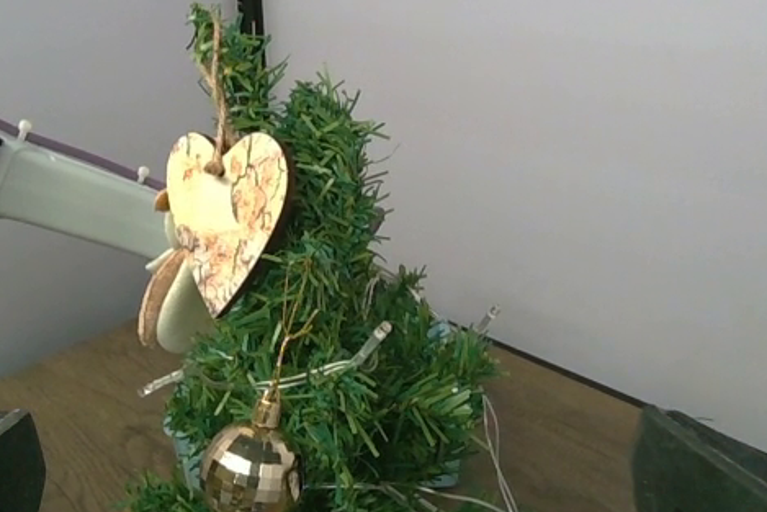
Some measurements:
In image coordinates where x increases rightward, what sign, positive or negative, does the horizontal displacement from the tree to the wooden heart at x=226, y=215 have?
Negative
Should the operator aim the camera further right or left to push the wooden heart out of the frame sooner?
Right
In standard image coordinates, is the x value of the gold bauble greater than half the image width?
No
Is the list [the tree, the gold bauble] already sorted by image x from largest to smallest, with x growing rightward?
Yes
Treated as a south-up map, would the wooden heart lie to the south of the gold bauble?
Yes
